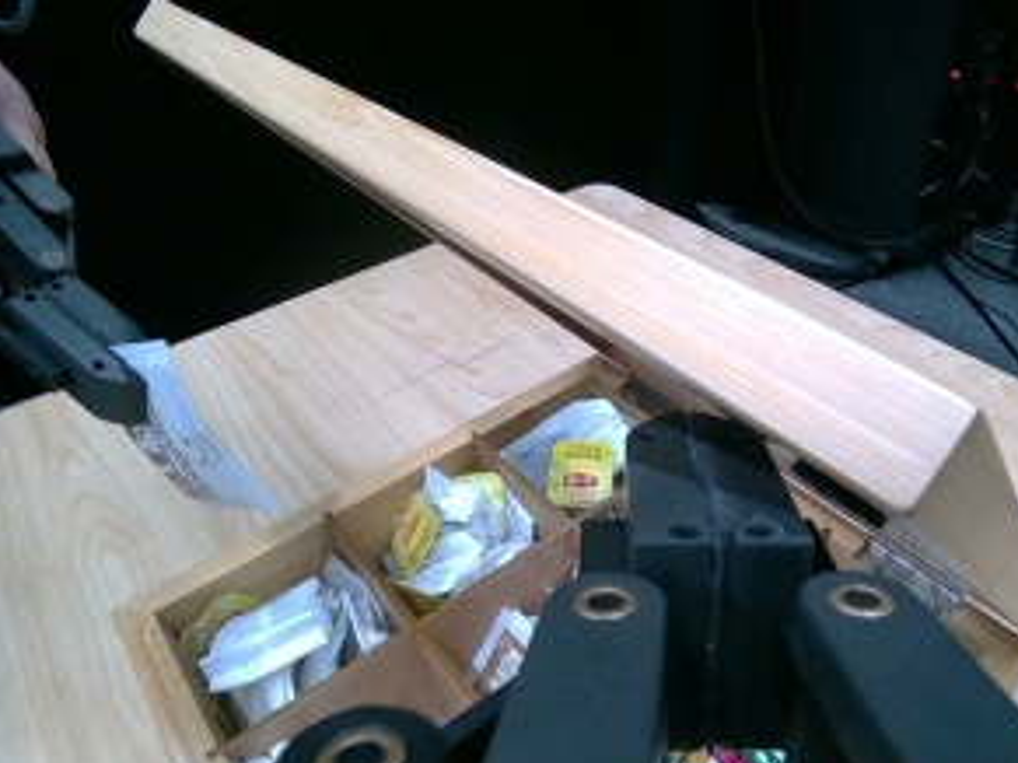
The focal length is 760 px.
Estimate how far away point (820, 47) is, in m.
1.504
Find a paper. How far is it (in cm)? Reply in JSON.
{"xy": [176, 439], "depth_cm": 21.6}
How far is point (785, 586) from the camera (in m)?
0.078
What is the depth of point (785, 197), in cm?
170.3
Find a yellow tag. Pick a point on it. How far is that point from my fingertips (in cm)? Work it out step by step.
Where the fingertips would meet: at (685, 464), depth ≈ 11.2 cm
Yellow tag: at (582, 460), depth ≈ 33.7 cm
Ahead = object depth - fingertip depth = 33.7 - 11.2 = 22.5 cm
Right of the fingertips ≈ -2.8 cm
Down from the fingertips ≈ 1.1 cm
Straight-line distance = √(ahead² + right² + down²) = √(22.5² + (-2.8)² + 1.1²) = 22.7 cm
